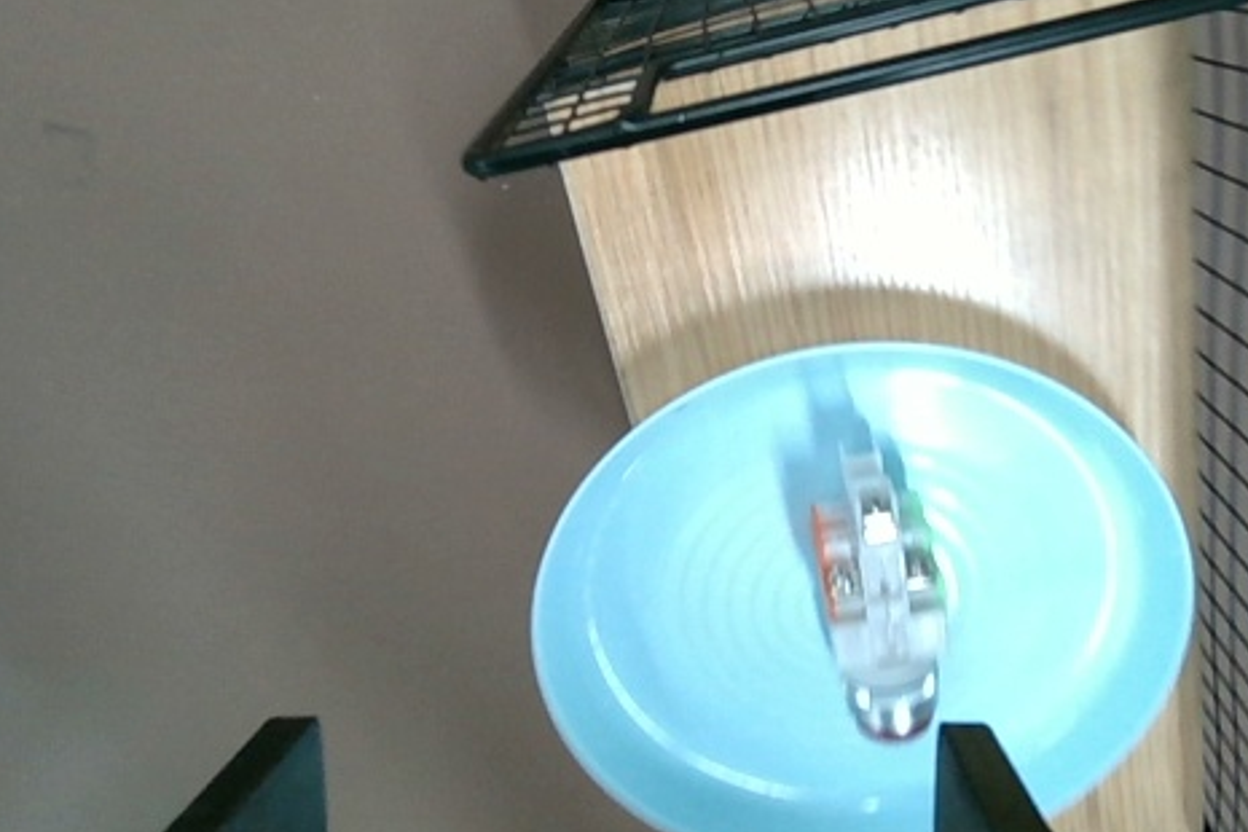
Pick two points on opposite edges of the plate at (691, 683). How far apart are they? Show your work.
Actual size ≈ 18.4 cm
Opposite edges: (535, 607), (1192, 607)
Apparent size = 1192 − 535 = 657 px
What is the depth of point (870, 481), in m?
0.27
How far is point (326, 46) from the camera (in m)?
0.40
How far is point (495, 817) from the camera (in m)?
0.57
